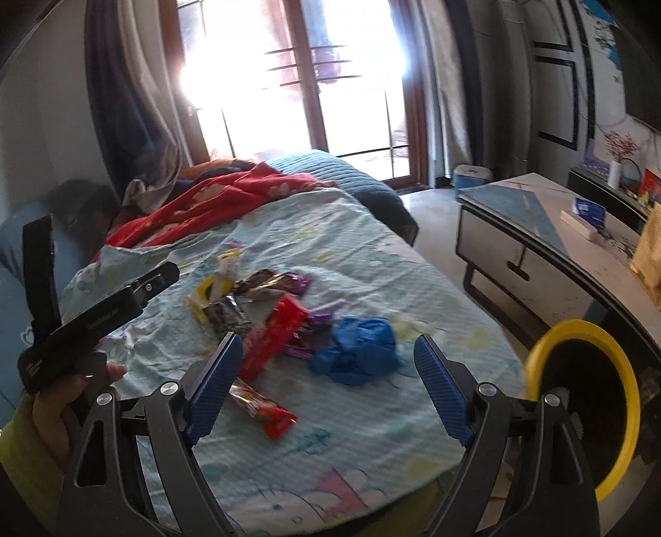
Give me the range from the camera to the red box seen at (276, 335). I need it in centimeters. Roughly is fine. Don't use digits. Twenty-two centimetres.
Measure the width of the crumpled blue glove seen at (355, 351) from the image. I need it in centimeters. Roughly is fine. Don't use digits. Seven centimetres.
Figure out whether the red wrapper seen at (268, 411) or the crumpled blue glove seen at (355, 351) is nearer the camera. The red wrapper.
Camera-to-low white cabinet seen at (516, 248) range, in centimeters? Roughly is fine. Don't use digits. Sixty-five centimetres.
For this photo, is the red blanket seen at (214, 203) or the blue tub seen at (473, 176) closer to the camera? The red blanket.
how far apart the red blanket seen at (214, 203) and the red box seen at (276, 335)
I need it in centimeters. Roughly is fine. Don't use digits. Forty-four centimetres.
